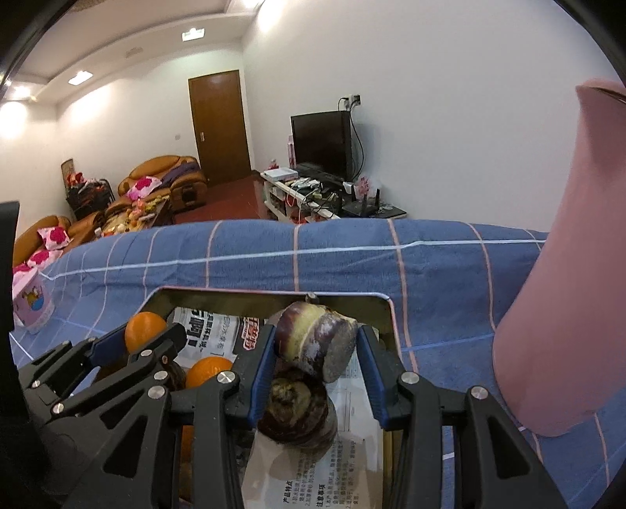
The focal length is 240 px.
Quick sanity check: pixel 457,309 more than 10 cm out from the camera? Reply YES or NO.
YES

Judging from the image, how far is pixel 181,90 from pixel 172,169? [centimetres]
153.3 cm

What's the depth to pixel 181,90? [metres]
2.672 m

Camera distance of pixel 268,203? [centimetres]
237.6 cm

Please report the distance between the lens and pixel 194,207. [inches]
113.0 in

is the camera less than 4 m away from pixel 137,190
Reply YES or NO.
YES

